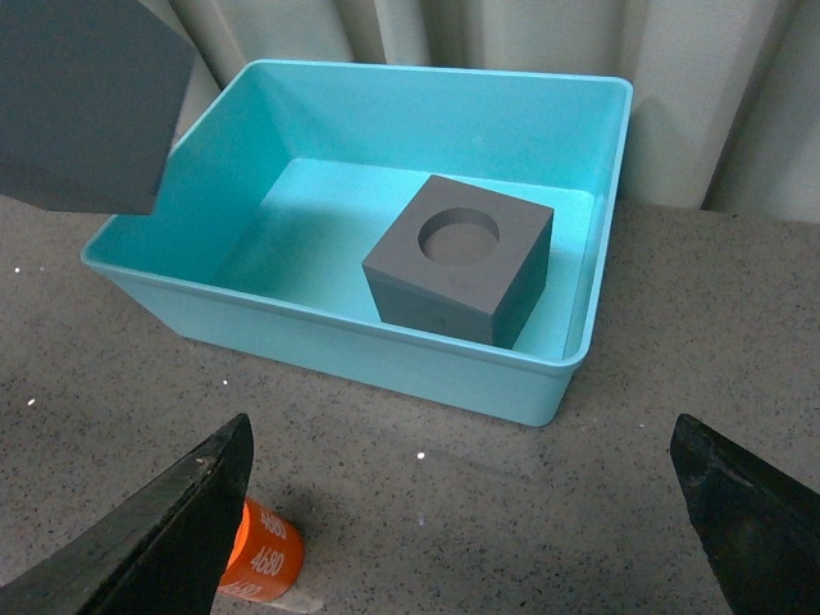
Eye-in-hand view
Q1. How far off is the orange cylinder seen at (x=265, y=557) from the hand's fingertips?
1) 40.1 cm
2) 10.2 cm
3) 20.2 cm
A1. 3)

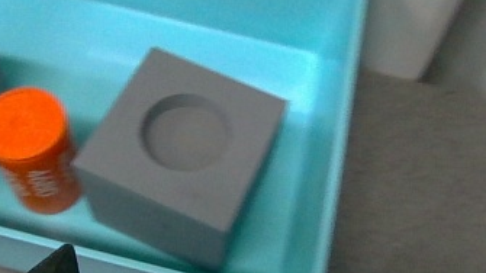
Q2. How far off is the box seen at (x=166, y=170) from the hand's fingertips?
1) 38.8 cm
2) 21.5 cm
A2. 2)

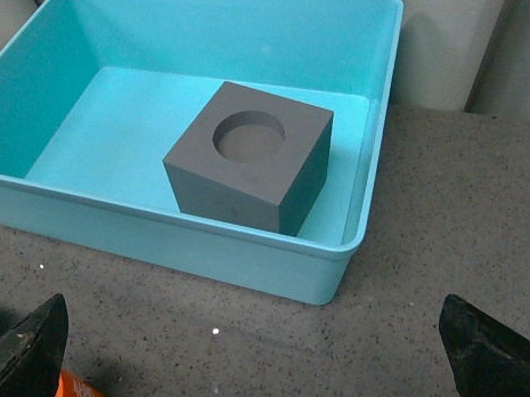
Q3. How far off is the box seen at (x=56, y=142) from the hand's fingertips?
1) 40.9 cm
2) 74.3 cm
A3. 1)

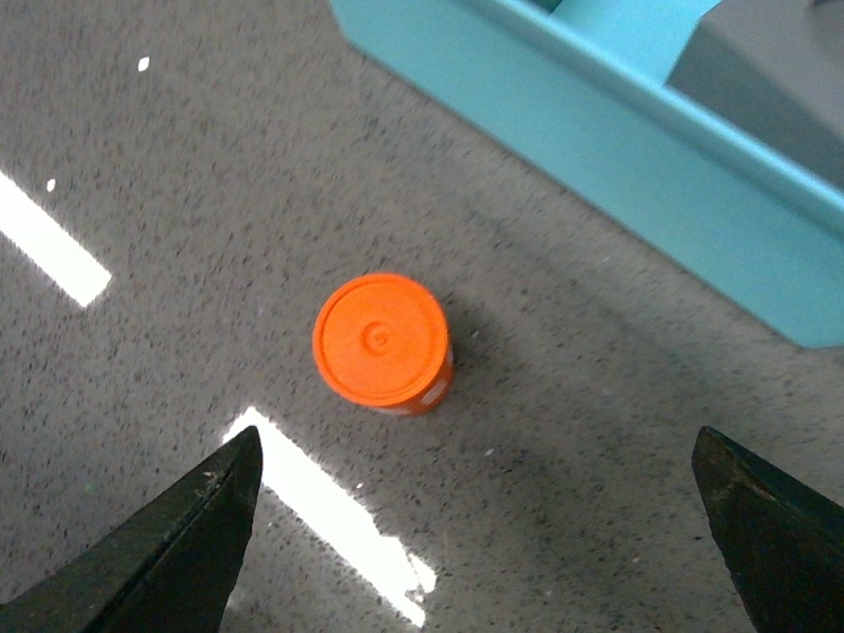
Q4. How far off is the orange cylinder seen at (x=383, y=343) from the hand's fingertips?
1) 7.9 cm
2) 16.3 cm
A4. 1)

